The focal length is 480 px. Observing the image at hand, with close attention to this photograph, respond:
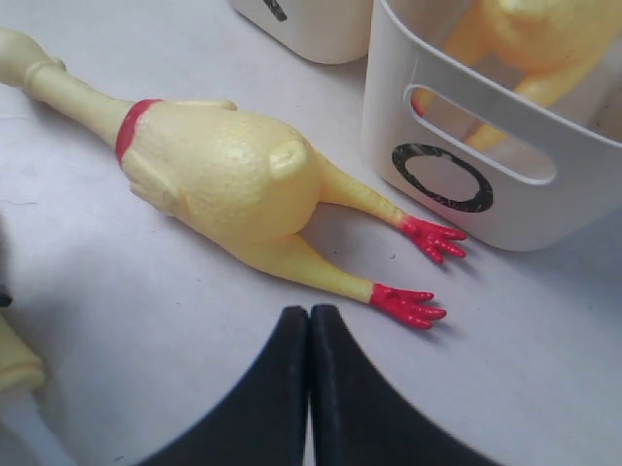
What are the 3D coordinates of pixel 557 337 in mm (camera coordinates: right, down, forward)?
(153, 78, 299)

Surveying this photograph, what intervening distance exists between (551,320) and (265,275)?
183 mm

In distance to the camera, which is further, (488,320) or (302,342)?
(488,320)

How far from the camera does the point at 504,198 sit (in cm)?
25.9

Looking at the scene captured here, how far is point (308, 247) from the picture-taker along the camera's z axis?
304 mm

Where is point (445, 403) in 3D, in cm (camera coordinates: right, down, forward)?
(7.9, 11.2, 28.2)

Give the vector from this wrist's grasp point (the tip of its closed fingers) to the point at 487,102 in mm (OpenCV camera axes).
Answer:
(77, -79, 88)

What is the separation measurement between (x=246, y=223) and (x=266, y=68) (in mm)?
170

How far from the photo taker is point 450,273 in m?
0.315

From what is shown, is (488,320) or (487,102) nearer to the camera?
(487,102)

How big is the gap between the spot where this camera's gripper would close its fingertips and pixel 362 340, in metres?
0.186

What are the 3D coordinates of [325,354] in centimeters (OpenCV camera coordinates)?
(0.3, 2.7, 9.2)

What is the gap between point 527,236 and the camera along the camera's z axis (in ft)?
0.944

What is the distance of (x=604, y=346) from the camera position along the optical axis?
0.974 ft

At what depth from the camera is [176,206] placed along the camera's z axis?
0.932 feet

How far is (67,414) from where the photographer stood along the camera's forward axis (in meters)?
0.278

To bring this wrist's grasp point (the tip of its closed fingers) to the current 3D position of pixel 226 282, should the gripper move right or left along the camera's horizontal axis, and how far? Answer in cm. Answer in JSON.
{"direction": "left", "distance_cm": 5.3}

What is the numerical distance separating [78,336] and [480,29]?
1.022ft

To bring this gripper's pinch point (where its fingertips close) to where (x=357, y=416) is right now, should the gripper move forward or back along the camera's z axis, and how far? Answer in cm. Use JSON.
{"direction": "back", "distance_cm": 4.9}

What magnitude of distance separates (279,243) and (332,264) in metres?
0.046

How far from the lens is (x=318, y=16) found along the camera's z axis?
13.16 inches

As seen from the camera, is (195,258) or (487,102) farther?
(195,258)

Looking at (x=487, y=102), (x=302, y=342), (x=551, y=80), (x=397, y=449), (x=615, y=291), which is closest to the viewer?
(x=397, y=449)

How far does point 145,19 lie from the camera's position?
0.406m

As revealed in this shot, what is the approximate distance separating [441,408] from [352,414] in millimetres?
237

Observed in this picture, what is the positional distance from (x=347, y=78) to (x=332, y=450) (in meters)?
0.351

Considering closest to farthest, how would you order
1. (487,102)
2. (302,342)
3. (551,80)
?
(302,342), (487,102), (551,80)
